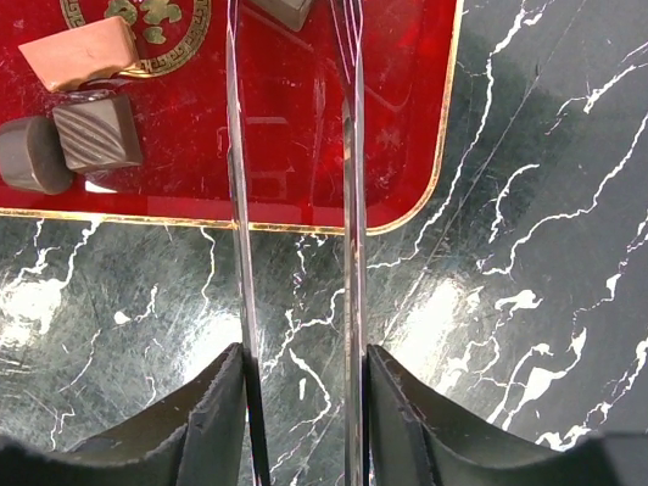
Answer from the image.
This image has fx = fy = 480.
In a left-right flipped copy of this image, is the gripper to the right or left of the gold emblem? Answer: Left
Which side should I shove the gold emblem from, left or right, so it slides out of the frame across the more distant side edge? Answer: Left
